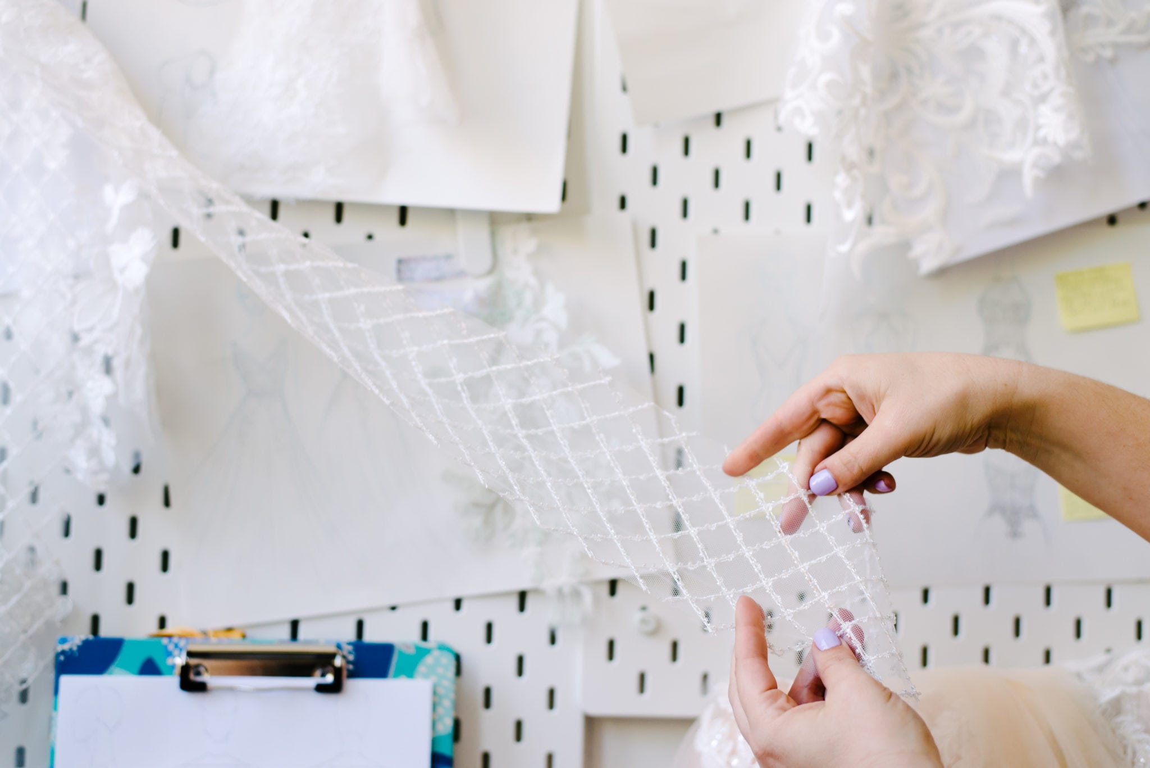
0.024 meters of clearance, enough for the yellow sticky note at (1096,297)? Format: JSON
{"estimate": false}

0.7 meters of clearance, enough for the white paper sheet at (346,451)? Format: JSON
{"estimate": true}

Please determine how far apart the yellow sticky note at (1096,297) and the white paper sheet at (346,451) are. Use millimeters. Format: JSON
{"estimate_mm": 488}

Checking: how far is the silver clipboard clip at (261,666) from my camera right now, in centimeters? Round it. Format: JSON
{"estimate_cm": 70}

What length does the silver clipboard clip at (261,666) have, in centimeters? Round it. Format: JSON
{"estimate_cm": 10}

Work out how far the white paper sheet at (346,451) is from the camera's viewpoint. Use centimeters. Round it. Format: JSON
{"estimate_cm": 74}

